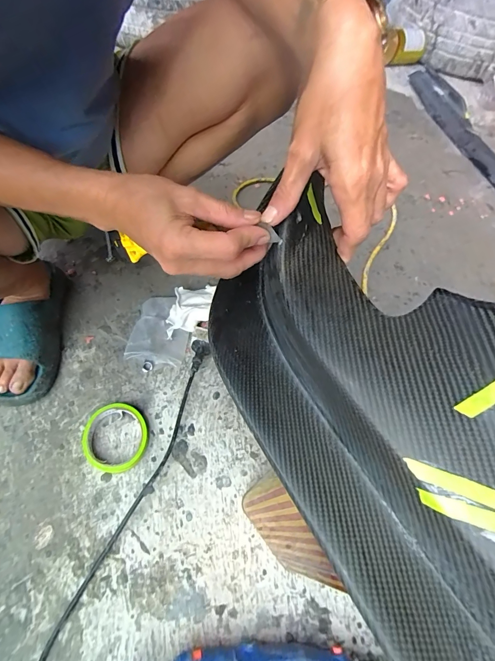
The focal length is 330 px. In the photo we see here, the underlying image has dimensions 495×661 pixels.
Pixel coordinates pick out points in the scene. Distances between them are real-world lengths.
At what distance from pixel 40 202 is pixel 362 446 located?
31.3 centimetres

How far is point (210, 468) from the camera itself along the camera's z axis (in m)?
0.48

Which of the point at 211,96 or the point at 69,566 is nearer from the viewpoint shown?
the point at 211,96

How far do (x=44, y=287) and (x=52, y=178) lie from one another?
0.30 meters

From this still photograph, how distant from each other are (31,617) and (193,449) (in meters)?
0.26

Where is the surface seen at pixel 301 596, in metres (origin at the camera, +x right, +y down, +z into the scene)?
(0.062, 0.319, 0.427)

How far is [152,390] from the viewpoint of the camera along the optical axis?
0.52m

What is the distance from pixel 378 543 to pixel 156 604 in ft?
1.03

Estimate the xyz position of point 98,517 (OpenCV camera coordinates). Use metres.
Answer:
(-0.197, 0.242, 0.423)

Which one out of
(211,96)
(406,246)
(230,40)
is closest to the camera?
(230,40)

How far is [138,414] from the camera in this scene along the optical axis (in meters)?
0.48

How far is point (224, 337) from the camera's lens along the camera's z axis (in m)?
0.29

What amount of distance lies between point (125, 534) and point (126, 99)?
0.55 meters

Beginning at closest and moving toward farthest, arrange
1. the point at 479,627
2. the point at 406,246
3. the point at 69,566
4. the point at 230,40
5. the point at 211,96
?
the point at 479,627 < the point at 230,40 < the point at 211,96 < the point at 69,566 < the point at 406,246

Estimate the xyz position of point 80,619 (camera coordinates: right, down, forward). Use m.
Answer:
(-0.193, 0.328, 0.373)

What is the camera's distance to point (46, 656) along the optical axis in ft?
1.16

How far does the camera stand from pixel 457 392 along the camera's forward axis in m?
0.23

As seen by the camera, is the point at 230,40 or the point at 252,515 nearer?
the point at 230,40

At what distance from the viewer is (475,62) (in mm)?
1237

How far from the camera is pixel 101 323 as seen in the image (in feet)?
1.83

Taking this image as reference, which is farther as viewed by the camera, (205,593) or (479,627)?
(205,593)

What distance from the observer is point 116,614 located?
1.254 ft

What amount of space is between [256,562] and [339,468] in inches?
10.85
